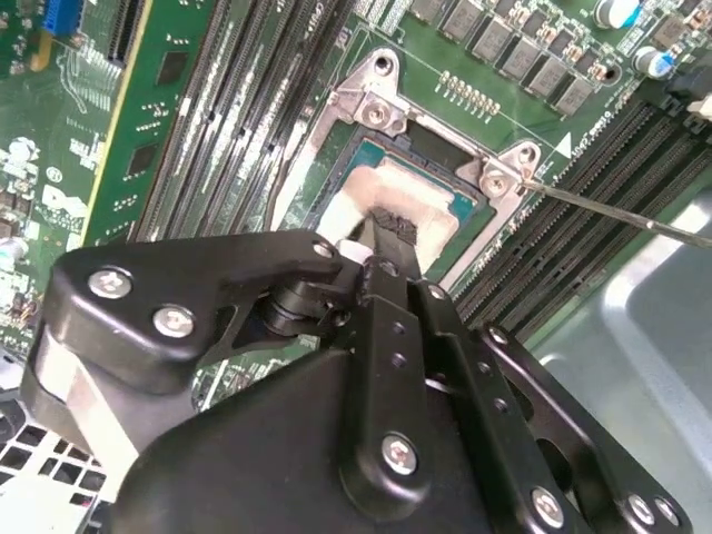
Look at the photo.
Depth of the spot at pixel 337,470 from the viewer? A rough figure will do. It's roughly 6 centimetres from the lens.
